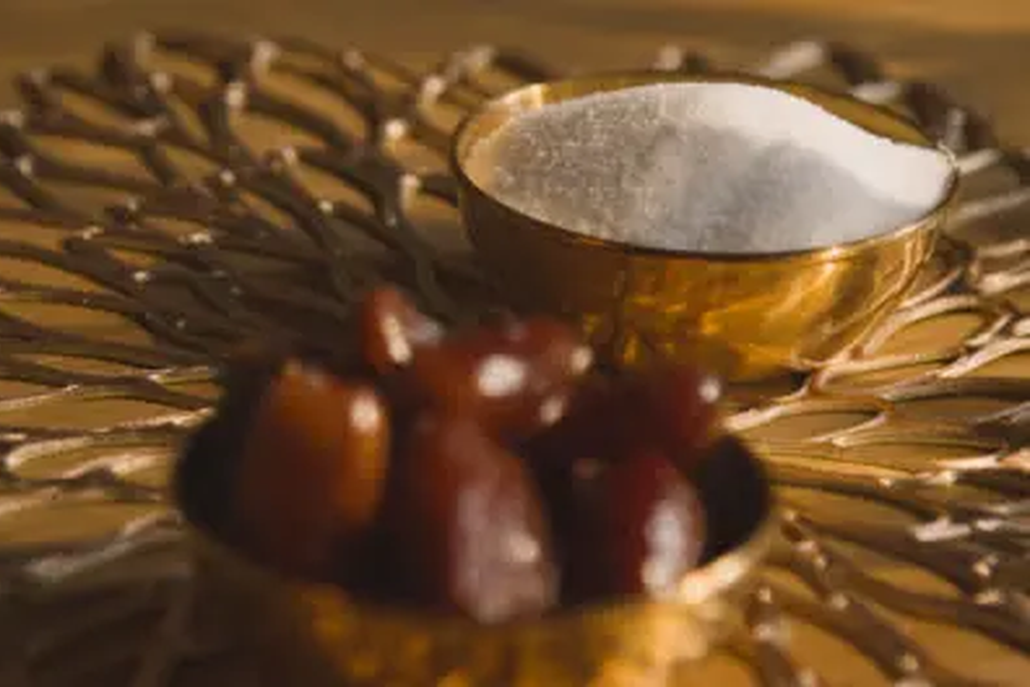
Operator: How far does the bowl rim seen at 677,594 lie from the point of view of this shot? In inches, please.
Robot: 18.6 inches or so.
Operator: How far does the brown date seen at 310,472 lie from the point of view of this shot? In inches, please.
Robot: 18.6 inches or so.
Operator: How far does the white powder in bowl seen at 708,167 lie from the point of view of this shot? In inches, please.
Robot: 24.3 inches or so.
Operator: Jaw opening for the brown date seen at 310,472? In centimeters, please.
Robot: I'd put it at 2.1 centimeters.
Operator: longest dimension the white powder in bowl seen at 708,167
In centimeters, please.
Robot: That's around 9.4 centimeters.
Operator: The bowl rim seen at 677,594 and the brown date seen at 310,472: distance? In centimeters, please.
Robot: Around 5.7 centimeters, point to point.
